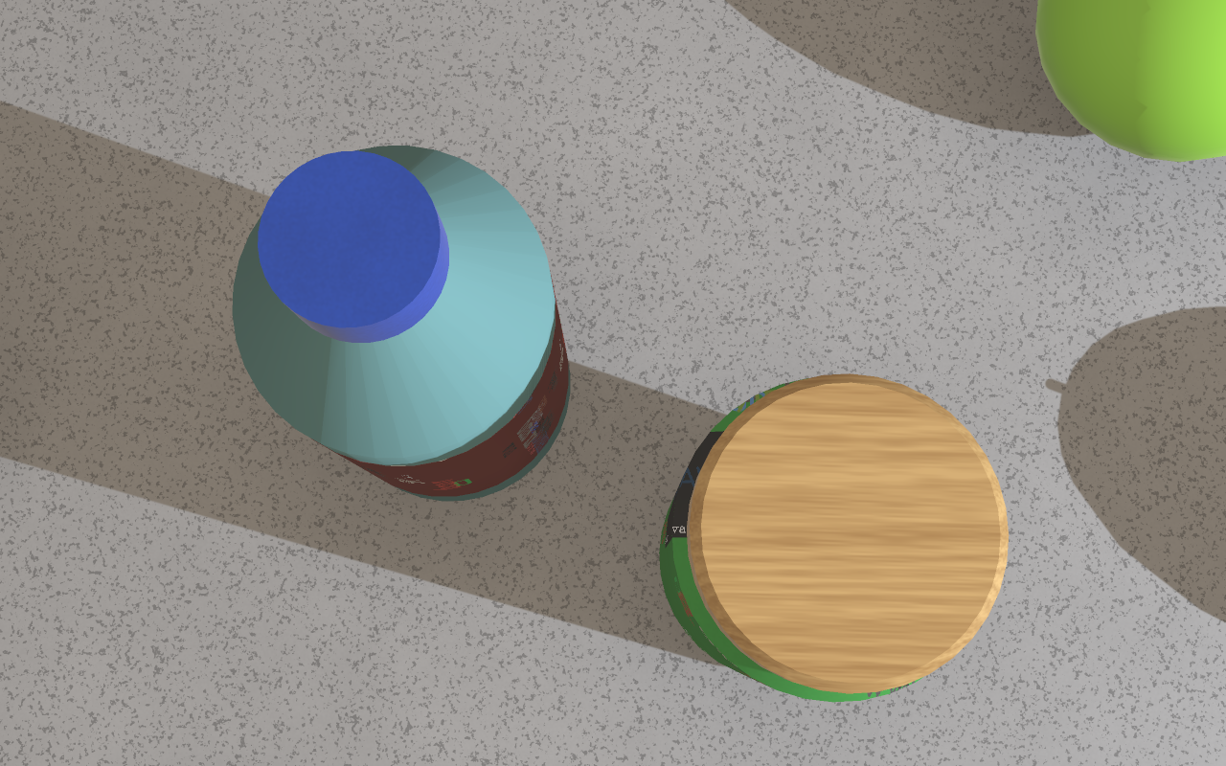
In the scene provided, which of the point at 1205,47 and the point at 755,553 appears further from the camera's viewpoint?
the point at 1205,47

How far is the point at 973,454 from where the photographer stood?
0.26 metres

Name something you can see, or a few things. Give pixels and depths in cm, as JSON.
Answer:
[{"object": "jar", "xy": [835, 538], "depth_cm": 25.4}]

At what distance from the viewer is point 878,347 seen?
380mm

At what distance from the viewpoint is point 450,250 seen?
0.25m

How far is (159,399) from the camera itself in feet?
1.24

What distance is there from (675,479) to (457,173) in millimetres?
129

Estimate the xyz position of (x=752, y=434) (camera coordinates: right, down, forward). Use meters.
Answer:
(0.025, 0.009, 0.258)

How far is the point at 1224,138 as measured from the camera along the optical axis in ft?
1.13

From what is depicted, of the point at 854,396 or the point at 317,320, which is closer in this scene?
the point at 317,320

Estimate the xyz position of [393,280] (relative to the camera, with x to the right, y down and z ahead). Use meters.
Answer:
(-0.036, -0.017, 0.232)

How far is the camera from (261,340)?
0.873ft

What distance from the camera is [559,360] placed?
0.32 m

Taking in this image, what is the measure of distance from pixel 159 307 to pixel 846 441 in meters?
0.21

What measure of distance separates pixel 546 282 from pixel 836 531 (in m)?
0.07

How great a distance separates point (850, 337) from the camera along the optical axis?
1.248 feet

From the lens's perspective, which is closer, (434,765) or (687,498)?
(687,498)
